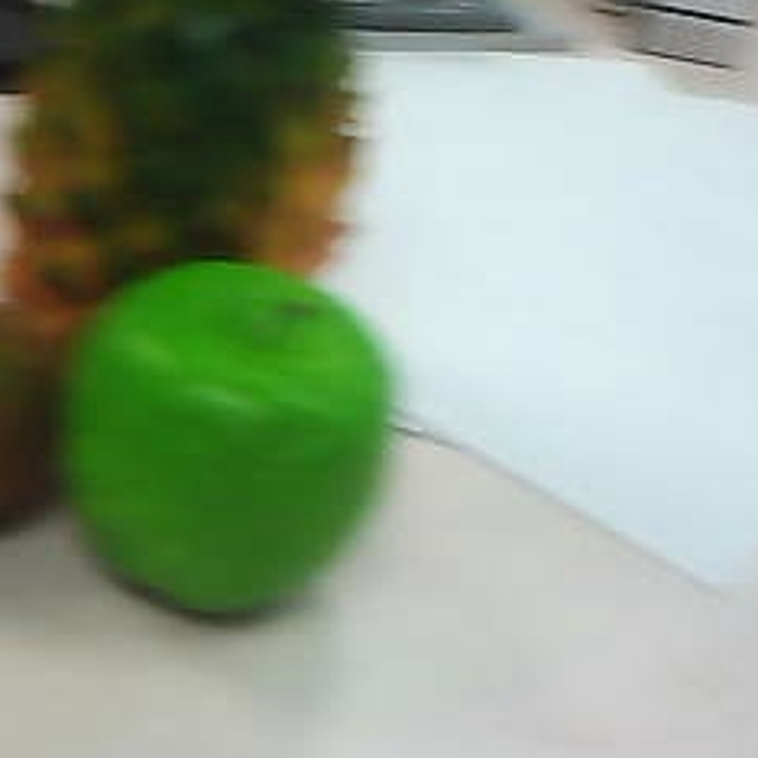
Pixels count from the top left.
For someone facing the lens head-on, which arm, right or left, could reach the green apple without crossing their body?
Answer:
right
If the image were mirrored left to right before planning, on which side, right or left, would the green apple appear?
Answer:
right
